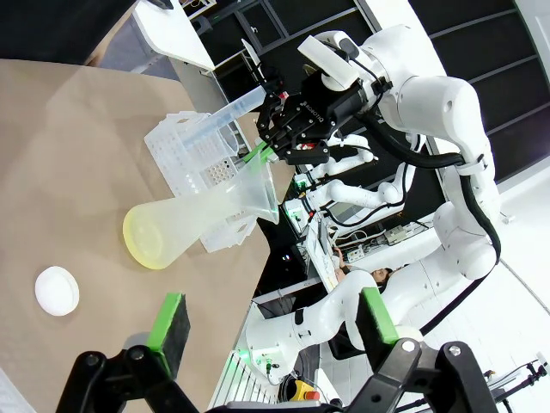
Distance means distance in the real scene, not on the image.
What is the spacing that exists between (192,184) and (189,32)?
95.7 centimetres

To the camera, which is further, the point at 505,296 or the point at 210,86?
the point at 210,86

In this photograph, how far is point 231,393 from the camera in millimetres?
677

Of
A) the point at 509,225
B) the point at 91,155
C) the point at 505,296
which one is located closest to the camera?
the point at 91,155

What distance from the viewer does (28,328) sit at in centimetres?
22.1

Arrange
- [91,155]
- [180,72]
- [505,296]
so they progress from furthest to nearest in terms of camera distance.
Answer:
[180,72], [505,296], [91,155]

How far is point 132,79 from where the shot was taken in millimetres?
604

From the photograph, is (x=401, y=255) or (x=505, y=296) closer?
(x=505, y=296)

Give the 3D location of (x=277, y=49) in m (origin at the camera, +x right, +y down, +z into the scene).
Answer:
(0.052, -2.372, 4.102)

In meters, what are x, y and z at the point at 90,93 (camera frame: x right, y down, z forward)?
(-0.319, -0.208, 0.450)

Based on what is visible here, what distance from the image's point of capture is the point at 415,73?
404mm

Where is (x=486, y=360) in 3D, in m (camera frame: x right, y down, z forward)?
(1.913, 1.325, 2.101)

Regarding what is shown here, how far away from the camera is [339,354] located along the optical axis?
2271 mm

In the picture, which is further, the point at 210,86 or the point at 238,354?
the point at 210,86

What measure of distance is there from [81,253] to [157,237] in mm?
113

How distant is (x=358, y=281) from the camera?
33.51 inches

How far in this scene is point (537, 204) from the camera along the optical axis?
3.40 metres

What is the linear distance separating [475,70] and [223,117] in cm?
467.2

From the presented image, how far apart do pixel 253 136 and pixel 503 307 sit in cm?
294.3

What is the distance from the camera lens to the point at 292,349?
0.81 meters

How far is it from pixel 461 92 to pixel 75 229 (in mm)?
525

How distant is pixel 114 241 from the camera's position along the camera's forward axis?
1.290ft

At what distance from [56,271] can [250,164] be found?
26.7 centimetres
